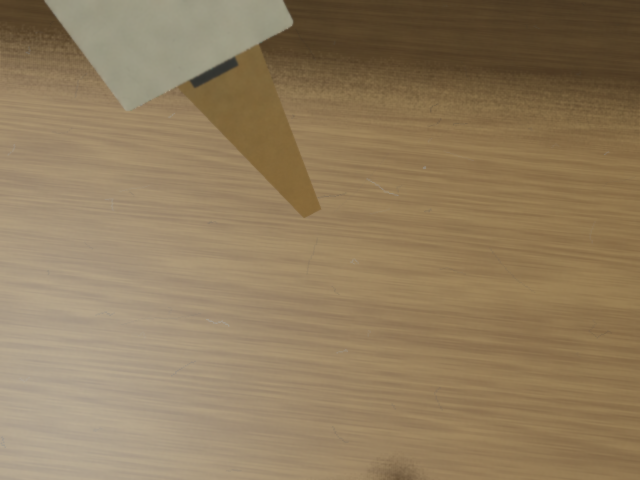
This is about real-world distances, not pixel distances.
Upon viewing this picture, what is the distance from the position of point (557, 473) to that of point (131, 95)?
28.6 cm

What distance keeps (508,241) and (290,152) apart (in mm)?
244

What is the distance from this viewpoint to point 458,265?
19.80 inches

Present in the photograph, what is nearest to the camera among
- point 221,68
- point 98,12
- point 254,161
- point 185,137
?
point 98,12

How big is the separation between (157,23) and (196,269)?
29.2 centimetres

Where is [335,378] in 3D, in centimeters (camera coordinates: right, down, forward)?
(0.7, 6.5, 45.9)

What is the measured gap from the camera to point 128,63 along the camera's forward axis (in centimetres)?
22.0

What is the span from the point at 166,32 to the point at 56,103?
0.380m

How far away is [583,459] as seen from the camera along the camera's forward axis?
43.4 centimetres

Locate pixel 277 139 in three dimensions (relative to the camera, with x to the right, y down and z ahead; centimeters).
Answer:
(-1.3, -3.0, 28.9)

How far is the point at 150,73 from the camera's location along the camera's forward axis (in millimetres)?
224

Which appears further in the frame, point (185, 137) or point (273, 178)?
point (185, 137)

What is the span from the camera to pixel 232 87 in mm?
263

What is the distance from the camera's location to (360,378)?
45.9cm

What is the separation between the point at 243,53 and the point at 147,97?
1.43 inches

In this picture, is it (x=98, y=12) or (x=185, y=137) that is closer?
(x=98, y=12)

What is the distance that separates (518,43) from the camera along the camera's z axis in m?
0.618

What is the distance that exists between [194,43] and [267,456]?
0.254 m

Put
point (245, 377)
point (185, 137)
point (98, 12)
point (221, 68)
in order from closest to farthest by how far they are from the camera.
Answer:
point (98, 12)
point (221, 68)
point (245, 377)
point (185, 137)

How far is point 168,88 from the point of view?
0.228m

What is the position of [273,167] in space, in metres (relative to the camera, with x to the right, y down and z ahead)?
(-0.014, -0.022, 0.300)

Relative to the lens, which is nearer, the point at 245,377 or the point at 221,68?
the point at 221,68

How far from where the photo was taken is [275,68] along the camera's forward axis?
1.966 ft
